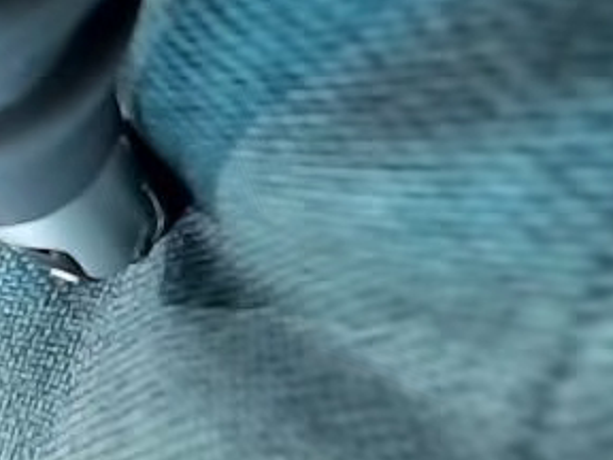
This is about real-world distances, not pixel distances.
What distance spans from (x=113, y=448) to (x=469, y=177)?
2.38 inches

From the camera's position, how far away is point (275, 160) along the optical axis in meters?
0.081

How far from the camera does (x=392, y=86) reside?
7.3 centimetres

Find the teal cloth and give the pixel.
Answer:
(445, 201)

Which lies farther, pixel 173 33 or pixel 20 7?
pixel 173 33

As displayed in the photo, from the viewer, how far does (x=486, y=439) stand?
0.233ft

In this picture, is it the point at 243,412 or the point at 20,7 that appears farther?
the point at 243,412

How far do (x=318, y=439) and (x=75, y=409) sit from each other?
40 millimetres

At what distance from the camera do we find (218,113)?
84mm

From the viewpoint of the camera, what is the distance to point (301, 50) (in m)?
0.077

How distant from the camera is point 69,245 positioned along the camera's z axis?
9.3cm

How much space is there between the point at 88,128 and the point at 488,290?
47 mm

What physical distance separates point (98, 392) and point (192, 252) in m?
0.026

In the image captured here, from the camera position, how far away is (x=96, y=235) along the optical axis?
93mm

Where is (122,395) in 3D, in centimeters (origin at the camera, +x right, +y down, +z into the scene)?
(-2.6, 2.4, 9.5)

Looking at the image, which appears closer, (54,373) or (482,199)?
(482,199)

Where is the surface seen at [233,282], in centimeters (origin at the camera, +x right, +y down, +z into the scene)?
(-1.0, 0.7, 9.4)

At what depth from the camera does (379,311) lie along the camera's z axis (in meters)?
0.081
